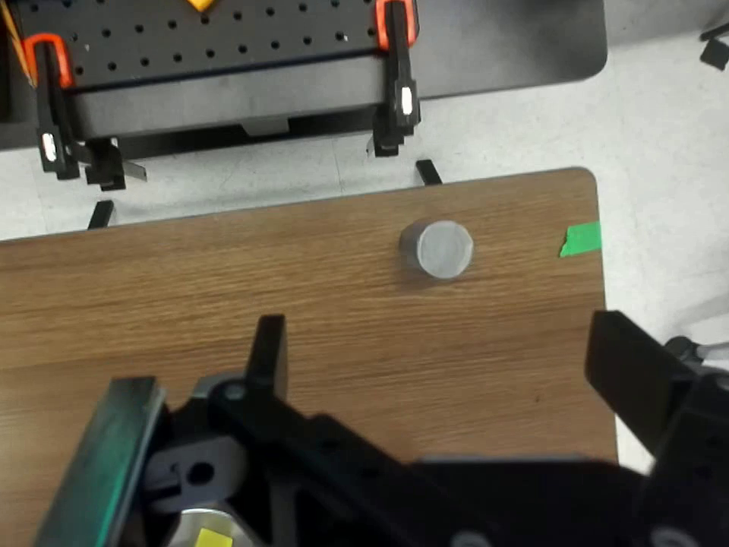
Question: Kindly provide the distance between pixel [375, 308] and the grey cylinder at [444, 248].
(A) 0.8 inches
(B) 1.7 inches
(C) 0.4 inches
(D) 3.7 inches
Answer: D

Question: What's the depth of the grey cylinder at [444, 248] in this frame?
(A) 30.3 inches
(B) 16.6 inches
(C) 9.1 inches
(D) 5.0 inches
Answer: B

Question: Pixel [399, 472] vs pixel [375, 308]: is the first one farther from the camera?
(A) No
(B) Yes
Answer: A

